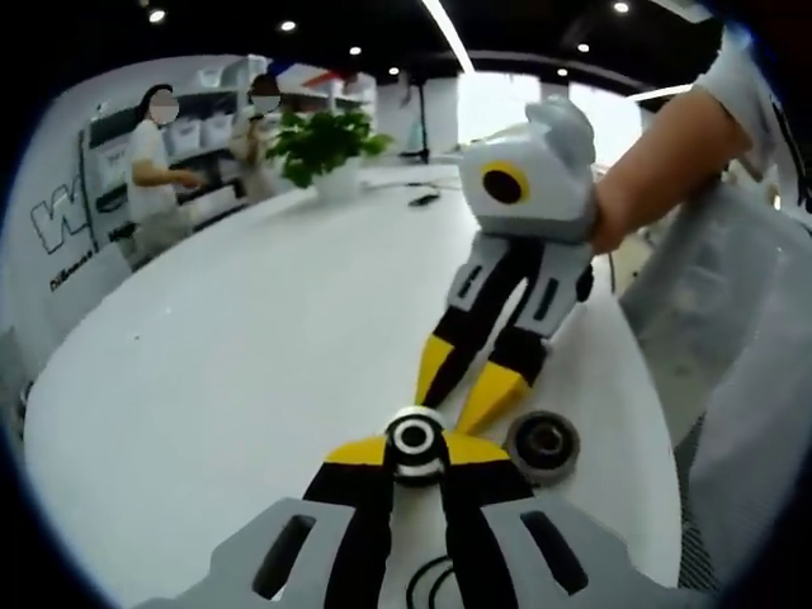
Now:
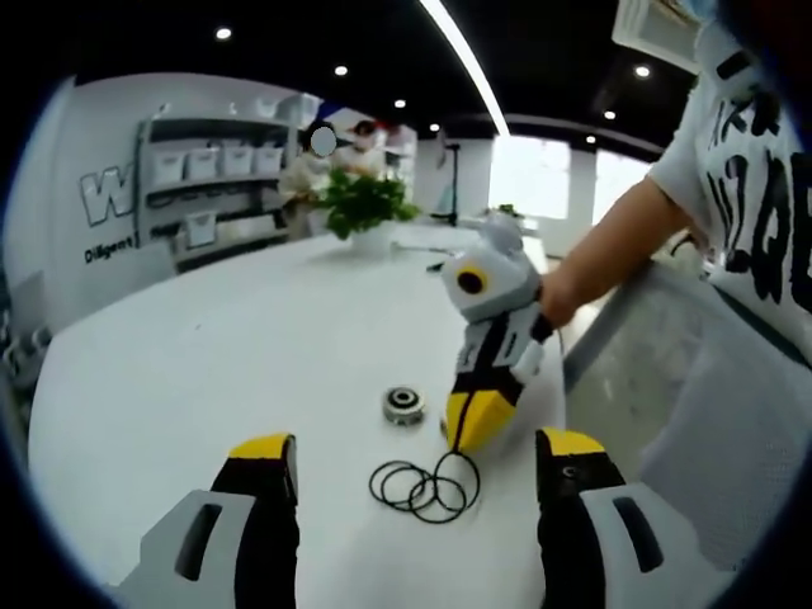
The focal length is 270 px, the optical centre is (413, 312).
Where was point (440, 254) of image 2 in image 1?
[420, 187]
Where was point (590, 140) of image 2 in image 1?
[562, 72]
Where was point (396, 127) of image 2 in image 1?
[353, 75]
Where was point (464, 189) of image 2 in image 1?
[432, 127]
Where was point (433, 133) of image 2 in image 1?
[393, 77]
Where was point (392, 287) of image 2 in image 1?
[370, 230]
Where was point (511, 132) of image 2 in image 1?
[477, 68]
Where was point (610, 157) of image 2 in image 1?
[583, 90]
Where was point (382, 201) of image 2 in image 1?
[345, 133]
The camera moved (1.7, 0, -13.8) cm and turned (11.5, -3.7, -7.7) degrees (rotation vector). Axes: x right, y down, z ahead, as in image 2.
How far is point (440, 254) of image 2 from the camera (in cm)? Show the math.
Match in image 1: (420, 187)
Lens distortion: too large to triangulate
Estimated depth ~ 100.0 cm
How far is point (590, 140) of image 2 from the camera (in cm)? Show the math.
Match in image 1: (562, 72)
Lens distortion: too large to triangulate
Estimated depth ~ 337.2 cm
